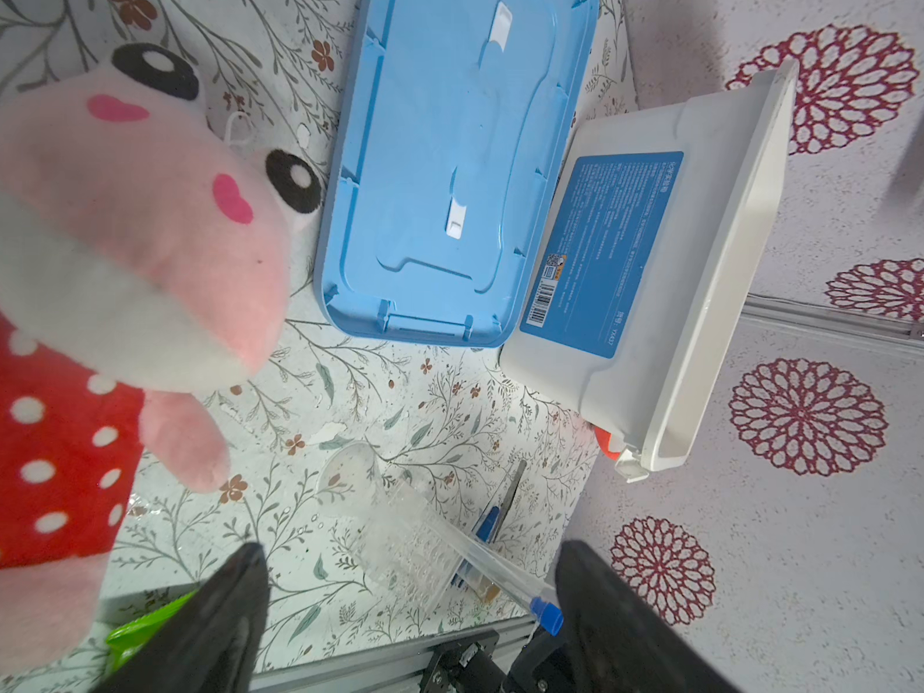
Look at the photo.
Operator: The blue printed label near (620, 187) or the pink plush near (119, 230): which one is farther away from the camera?
Robot: the blue printed label
Operator: To grasp the blue printed label near (620, 187), what opening width is needed? Roughly is fine.
Robot: around 0.10 metres
Operator: Estimate how far from the lens the blue lid near (468, 65) is. Roughly is fine.
Robot: around 0.29 metres
Operator: Quick check: how far is the blue lid near (468, 65) from the blue printed label near (620, 187)? Roughly is fine.
Robot: around 0.18 metres
